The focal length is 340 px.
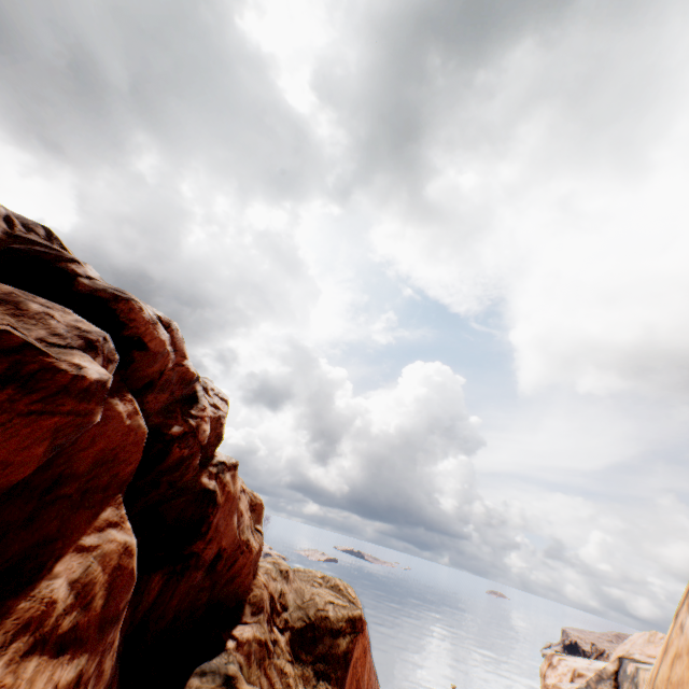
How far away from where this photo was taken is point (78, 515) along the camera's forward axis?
757 centimetres

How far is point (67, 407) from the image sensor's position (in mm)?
5691

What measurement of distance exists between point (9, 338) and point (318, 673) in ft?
62.5

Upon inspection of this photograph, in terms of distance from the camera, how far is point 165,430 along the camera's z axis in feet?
38.3

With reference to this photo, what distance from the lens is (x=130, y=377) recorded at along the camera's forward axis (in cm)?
1028

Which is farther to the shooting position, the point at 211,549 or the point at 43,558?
the point at 211,549

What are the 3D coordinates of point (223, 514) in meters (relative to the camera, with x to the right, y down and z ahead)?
(-4.97, 6.96, 14.13)

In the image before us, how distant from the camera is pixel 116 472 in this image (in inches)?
348

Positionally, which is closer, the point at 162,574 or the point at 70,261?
the point at 70,261

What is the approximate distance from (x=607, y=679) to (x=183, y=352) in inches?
1312

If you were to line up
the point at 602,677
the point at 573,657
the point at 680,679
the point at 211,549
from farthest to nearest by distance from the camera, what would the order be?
the point at 573,657 → the point at 602,677 → the point at 211,549 → the point at 680,679

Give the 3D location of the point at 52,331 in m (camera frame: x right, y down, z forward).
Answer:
(-5.30, -0.24, 6.25)

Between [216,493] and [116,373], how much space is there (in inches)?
276

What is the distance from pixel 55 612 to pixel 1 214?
9411 mm

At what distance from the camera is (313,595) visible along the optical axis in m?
20.1

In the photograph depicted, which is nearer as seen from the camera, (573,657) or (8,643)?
(8,643)

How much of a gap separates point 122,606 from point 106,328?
663 centimetres

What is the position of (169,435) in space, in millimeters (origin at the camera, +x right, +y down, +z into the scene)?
(-5927, 3082, 11672)

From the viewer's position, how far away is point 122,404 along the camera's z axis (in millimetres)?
8539

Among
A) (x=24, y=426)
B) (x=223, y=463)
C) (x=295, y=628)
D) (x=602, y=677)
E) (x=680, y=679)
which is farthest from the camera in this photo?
(x=602, y=677)

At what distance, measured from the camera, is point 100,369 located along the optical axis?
256 inches

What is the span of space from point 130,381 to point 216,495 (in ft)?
19.4

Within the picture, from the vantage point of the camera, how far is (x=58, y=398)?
18.2ft
